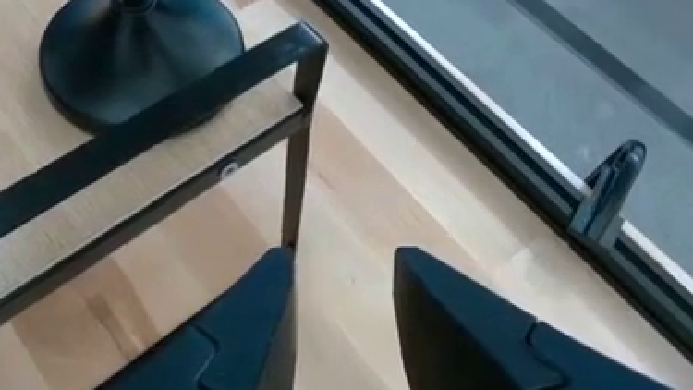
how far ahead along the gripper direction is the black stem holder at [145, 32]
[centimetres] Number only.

9.8

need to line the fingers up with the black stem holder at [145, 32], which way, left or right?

left

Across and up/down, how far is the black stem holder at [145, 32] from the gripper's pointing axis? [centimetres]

left by 6.0 / up by 3.3

